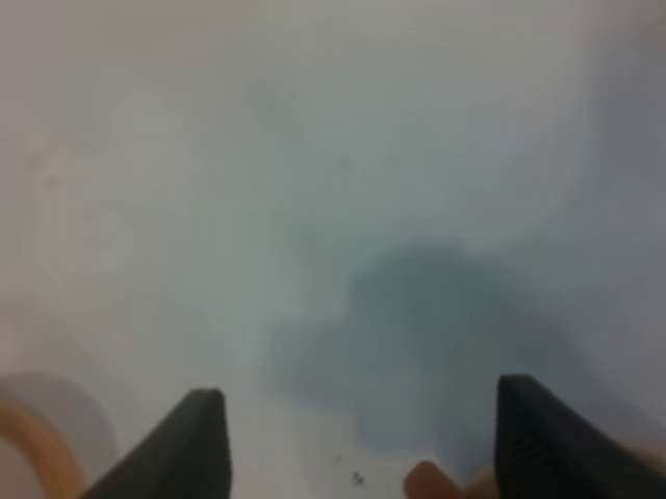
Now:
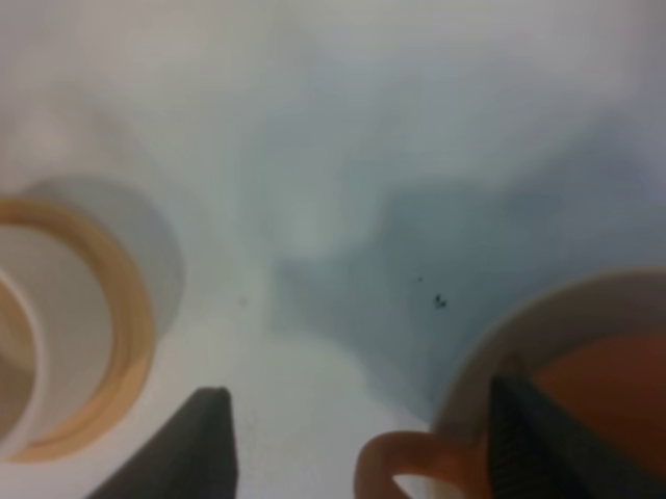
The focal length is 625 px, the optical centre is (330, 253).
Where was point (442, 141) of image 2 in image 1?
[359, 336]
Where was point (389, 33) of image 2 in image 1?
[311, 248]
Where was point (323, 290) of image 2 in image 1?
[258, 475]
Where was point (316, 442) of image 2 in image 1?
out of view
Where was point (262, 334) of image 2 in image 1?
out of view
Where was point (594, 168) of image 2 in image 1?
[489, 357]
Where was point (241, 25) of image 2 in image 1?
[186, 243]
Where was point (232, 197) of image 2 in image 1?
[175, 390]
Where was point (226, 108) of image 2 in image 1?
[171, 312]
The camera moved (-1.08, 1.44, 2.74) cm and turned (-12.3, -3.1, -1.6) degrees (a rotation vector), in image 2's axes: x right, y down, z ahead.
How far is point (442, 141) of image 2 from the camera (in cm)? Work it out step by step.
In image 1: (359, 336)
Lens distortion: small
With the camera's turn undone = (359, 336) rotated by (12.3, 3.1, 1.6) degrees = (392, 203)
Disparity in y = 203 − 141 = 62 px
Pixels from centre = 203 − 253 = -50 px
Depth = (focal length × move down − pixels from centre × move ahead) ÷ disparity = (625 × 1.44 − (-50) × 2.74) ÷ 62 = (900 − (-137)) ÷ 62 = 1037 ÷ 62 = 16.7 cm
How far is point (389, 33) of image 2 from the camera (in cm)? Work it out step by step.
In image 1: (311, 248)
Lens distortion: small
With the camera's turn undone = (311, 248) rotated by (12.3, 3.1, 1.6) degrees = (347, 111)
Disparity in y = 111 − 33 = 78 px
Pixels from centre = 111 − 253 = -142 px
Depth = (focal length × move down − pixels from centre × move ahead) ÷ disparity = (625 × 1.44 − (-142) × 2.74) ÷ 78 = (900 − (-389.08)) ÷ 78 = 1289.08 ÷ 78 = 16.5 cm
